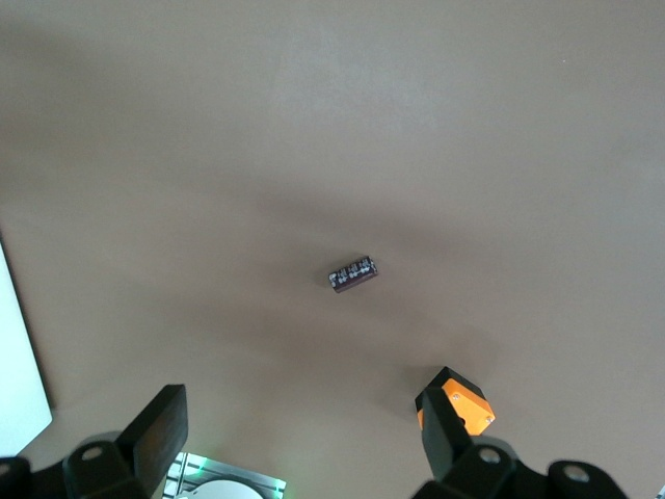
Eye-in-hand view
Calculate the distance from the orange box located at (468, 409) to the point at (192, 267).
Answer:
0.429 m
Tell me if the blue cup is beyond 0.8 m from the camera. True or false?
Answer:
Blue cup not found
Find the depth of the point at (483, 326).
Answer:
0.575 m
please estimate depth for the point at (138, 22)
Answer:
0.488 m
